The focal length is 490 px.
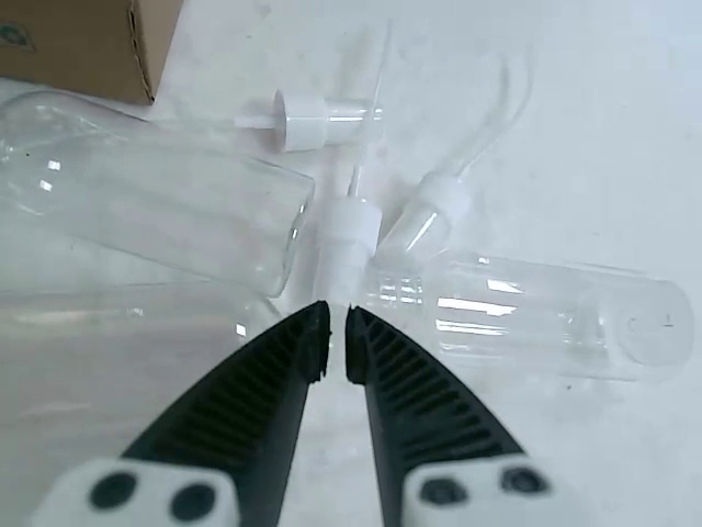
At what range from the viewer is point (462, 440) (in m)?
0.088

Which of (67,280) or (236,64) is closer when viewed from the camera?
(67,280)

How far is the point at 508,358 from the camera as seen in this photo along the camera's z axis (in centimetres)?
20.1

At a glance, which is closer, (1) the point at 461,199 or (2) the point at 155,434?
(2) the point at 155,434

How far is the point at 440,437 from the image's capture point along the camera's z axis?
9.0 centimetres

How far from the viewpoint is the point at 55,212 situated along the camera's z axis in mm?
173

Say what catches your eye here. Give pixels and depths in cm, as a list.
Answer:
- bottle (548,313): 21.5 cm

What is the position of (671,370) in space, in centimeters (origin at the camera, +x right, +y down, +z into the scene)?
(14.1, 4.8, 22.3)

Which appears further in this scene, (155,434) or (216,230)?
(216,230)

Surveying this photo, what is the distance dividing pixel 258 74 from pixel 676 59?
0.283 m

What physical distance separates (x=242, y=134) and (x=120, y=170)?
50 mm

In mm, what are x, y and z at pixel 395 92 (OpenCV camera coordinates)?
(18, -84, 244)

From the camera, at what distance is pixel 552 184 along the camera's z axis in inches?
9.74

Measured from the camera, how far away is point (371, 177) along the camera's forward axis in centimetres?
21.8

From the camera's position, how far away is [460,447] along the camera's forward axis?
0.285 ft

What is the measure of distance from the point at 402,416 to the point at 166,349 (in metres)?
0.102

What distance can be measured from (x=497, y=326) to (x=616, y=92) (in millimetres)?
182

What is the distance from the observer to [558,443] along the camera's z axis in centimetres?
19.4
